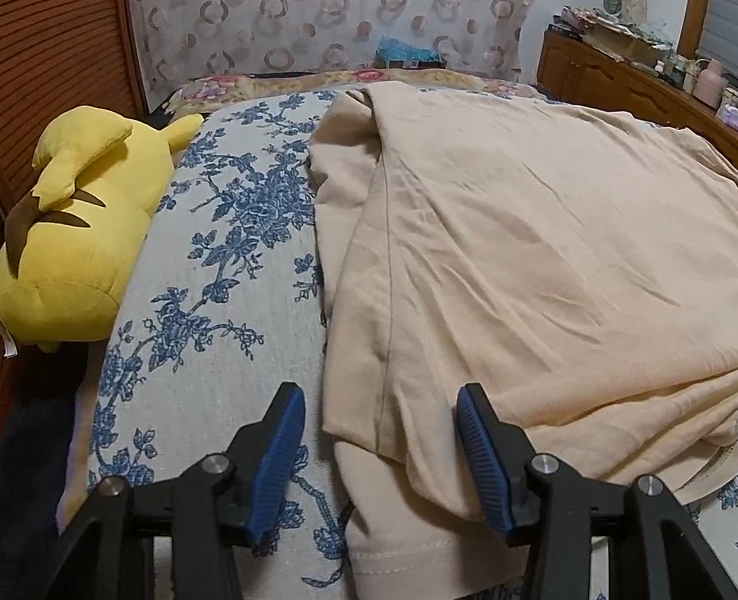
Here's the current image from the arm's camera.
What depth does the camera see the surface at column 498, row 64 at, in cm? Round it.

around 178 centimetres

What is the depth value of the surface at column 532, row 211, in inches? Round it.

around 7 inches

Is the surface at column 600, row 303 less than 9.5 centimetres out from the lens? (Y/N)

N

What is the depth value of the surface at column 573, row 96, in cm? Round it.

around 161 centimetres

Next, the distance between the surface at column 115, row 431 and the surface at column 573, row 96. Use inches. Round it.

around 90 inches

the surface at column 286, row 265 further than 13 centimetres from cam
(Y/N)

Y

